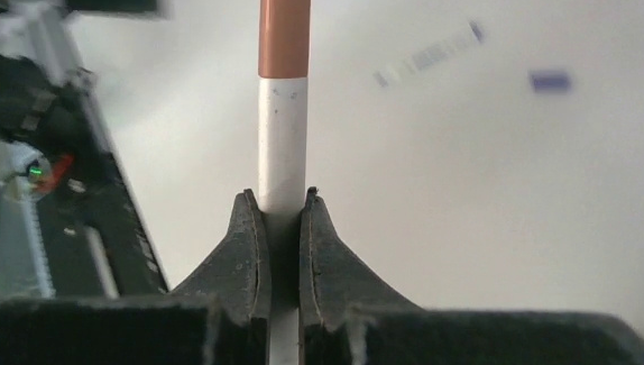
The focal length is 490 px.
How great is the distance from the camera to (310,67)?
534mm

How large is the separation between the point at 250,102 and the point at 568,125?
0.32 meters

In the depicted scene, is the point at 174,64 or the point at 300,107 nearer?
the point at 300,107

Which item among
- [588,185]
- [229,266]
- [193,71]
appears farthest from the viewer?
[193,71]

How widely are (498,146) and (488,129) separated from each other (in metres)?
0.02

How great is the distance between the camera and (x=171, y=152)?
1.795 feet

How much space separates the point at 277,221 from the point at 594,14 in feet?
1.50

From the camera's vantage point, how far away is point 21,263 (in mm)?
543

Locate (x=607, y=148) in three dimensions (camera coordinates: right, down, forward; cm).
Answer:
(23.0, -2.8, 40.3)

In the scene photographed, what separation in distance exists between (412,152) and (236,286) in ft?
1.27

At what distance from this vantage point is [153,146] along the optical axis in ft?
1.83

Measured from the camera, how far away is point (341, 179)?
1.529 feet

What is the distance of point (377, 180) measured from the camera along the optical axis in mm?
454

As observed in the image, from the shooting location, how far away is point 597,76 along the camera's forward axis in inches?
16.87

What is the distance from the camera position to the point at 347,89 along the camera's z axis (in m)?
0.51

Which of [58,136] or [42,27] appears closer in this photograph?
[58,136]

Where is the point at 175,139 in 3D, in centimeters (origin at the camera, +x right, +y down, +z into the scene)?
(-17.1, -5.0, 55.2)

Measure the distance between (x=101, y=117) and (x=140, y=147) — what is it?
0.09 metres

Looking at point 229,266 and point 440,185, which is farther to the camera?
point 440,185

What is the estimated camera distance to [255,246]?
0.334ft

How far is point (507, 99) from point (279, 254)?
0.40 m

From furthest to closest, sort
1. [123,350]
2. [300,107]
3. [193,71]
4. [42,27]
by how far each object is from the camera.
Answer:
[42,27]
[193,71]
[300,107]
[123,350]

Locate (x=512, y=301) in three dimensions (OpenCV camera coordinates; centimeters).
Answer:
(14.3, 8.9, 38.0)
